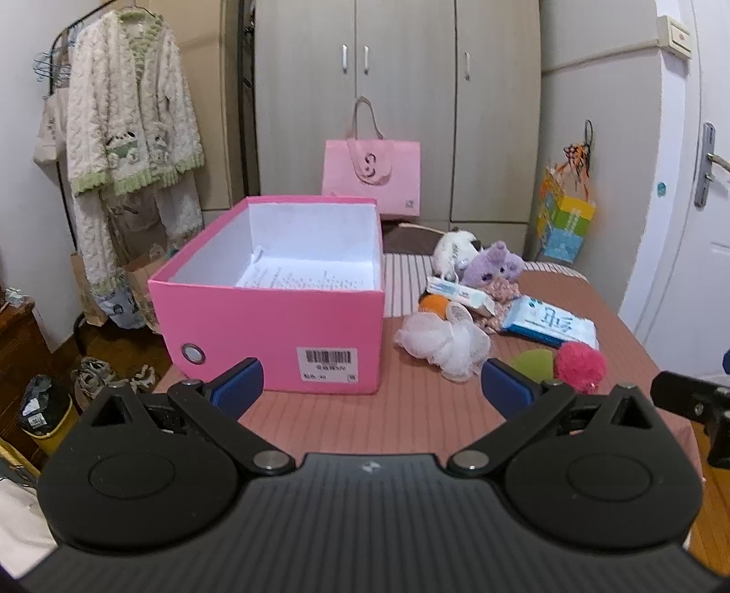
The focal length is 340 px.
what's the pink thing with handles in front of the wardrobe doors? a pink handbag or tote
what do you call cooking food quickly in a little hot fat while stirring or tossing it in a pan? sautéing
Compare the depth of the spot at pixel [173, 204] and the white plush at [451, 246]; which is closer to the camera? the white plush at [451, 246]
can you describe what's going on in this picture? a robot gripper is pointed at a table in a room, with a big open pink box on the left and a pile of soft toys and small items on the right. behind the table there are pale wardrobe doors, and some clothes hang on a rack at the left. a white door is on the right side.
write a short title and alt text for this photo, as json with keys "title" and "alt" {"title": "soft toys beside a pink box", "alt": "a black gripper faces a table holding an open pink box, plush toys and a white mesh puff, with a wardrobe behind"}
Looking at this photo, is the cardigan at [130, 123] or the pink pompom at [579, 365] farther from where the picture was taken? the cardigan
